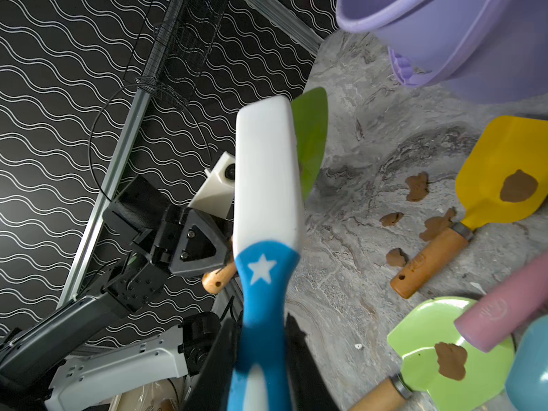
**Question:** What's the depth to the brush at [265, 171], in mm? Number only.
**Answer:** 114

**Question:** Check which of point [244, 79] and the pink handle at [525, 296] is farther from the camera.
**Answer:** point [244, 79]

**Question:** how far between point [78, 58] and the brush at [265, 171]
Answer in mm. Number only.
**Answer:** 644

**Question:** The yellow trowel at [518, 160] is how far from the camera, in mm? Number only.
**Answer:** 221

**Question:** How far is point [456, 79] from where the picture was taken, in mm? Number only.
**Answer:** 229

**Question:** Need to know if point [504, 384] is further from the camera than point [176, 117]. Return a boolean.
**Answer:** False

**Question:** how much further back is point [78, 58] compared to point [43, 396]
Answer in mm. Number only.
**Answer:** 167

